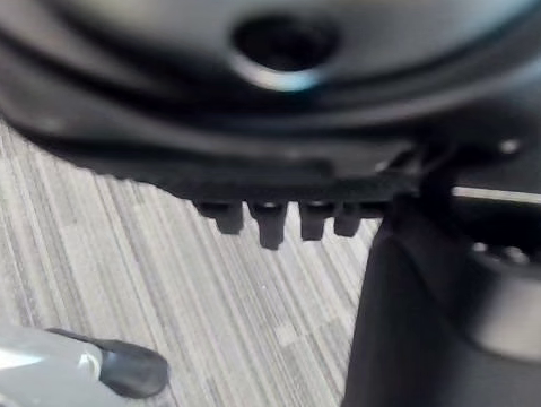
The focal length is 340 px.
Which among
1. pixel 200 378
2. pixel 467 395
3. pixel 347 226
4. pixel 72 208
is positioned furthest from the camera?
pixel 72 208

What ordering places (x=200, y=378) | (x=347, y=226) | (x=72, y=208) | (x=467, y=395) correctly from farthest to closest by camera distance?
(x=72, y=208) → (x=200, y=378) → (x=347, y=226) → (x=467, y=395)

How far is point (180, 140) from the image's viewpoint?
49 mm

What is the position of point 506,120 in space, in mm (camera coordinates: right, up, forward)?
(31, 11, 44)

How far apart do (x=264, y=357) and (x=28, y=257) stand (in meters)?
0.387

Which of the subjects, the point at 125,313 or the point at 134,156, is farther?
the point at 125,313

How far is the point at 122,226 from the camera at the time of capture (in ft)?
1.862

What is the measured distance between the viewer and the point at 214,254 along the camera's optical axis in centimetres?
57.5

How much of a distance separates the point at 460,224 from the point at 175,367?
539 mm

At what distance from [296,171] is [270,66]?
0.015m

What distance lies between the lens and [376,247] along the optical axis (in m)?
0.060

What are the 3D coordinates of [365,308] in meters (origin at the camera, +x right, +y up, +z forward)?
(0.018, -0.020, 0.061)

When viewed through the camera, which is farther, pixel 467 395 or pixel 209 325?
pixel 209 325

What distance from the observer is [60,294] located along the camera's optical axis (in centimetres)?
51.4

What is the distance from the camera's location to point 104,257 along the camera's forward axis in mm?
545

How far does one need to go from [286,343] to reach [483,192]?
0.548m

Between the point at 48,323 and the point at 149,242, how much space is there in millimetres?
177

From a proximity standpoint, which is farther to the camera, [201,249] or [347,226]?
[201,249]

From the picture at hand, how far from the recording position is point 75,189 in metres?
0.578

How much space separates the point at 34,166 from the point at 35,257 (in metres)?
0.149

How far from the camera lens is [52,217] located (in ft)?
1.824

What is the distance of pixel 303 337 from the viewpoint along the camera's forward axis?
0.551 m

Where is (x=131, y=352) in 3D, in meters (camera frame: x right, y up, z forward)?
(-0.169, -0.183, 0.409)
